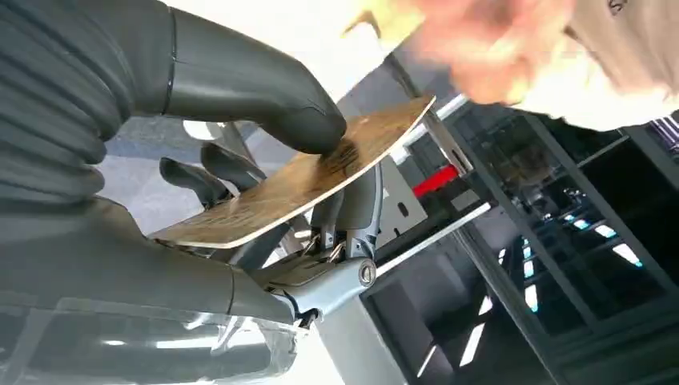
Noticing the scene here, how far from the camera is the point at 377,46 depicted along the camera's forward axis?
0.54 meters

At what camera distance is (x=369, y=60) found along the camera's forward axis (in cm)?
55.6

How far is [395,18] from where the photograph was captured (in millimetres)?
522

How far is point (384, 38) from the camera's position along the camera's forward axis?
0.55 m

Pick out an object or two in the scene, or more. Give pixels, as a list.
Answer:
- card (303,180)
